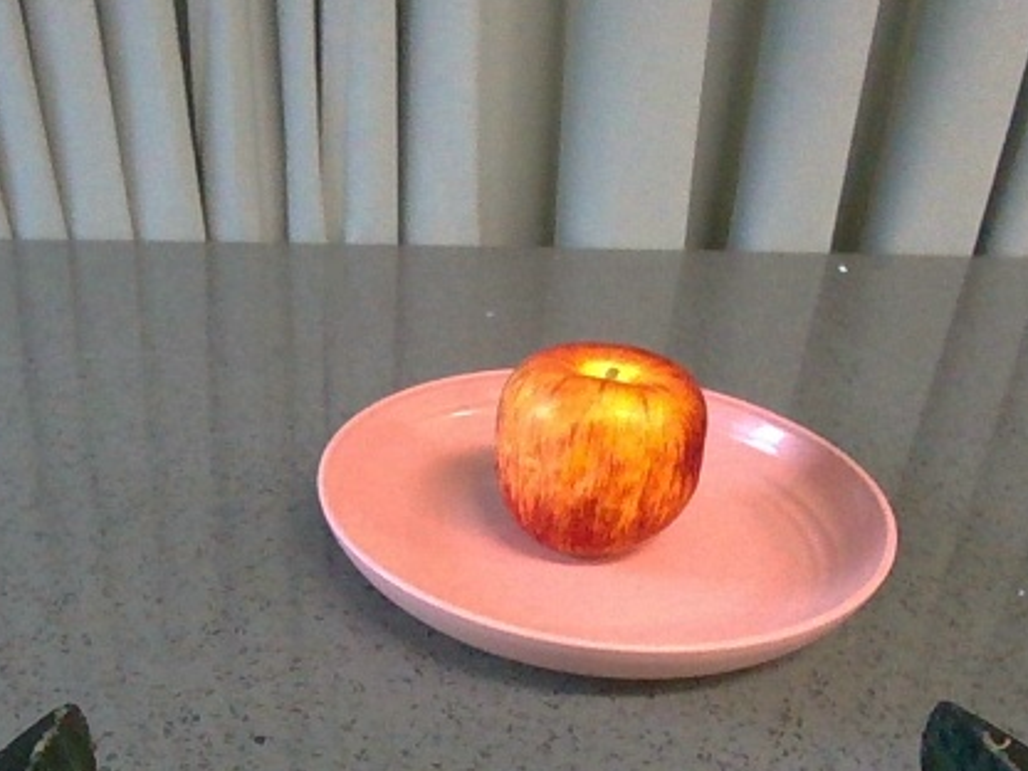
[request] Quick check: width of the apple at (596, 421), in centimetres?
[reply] 6.7 cm
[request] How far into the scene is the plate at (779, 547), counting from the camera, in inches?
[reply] 13.5 in
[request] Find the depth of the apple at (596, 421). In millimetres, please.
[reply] 301 mm
